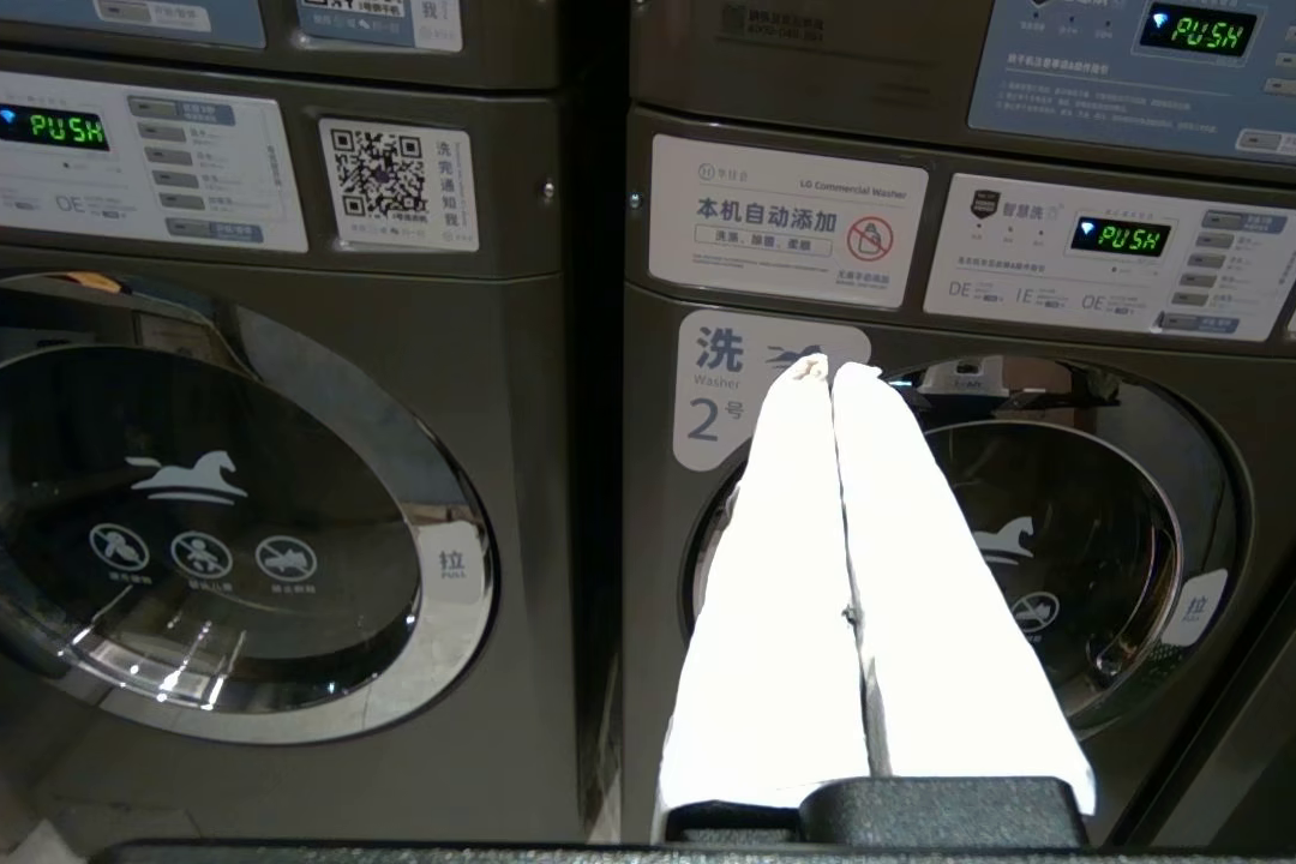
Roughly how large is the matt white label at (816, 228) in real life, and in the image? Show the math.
Real size ≈ 19.2 cm
Endpoints: (652, 206), (914, 241)
Apparent size = √((914 - 652)² + (241 - 206)²) = 264 px
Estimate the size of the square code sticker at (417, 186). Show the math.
Real size ≈ 10.2 cm
Endpoints: (328, 179), (474, 191)
Apparent size = √((474 - 328)² + (191 - 179)²) = 146 px
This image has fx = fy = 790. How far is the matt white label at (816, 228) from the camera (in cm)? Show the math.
Distance = focal length · real size / apparent size = 790 · 19.2 / 264 = 57.5 cm
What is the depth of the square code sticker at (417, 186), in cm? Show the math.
Distance = focal length · real size / apparent size = 790 · 10.2 / 146 = 55.2 cm
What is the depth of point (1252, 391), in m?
0.656
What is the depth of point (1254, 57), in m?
0.503
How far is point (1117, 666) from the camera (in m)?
0.845
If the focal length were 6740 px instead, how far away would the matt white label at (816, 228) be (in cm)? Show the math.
Distance = focal length · real size / apparent size = 6740 · 19.2 / 264 = 490.2 cm
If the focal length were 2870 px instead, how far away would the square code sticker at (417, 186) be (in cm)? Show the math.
Distance = focal length · real size / apparent size = 2870 · 10.2 / 146 = 200.5 cm
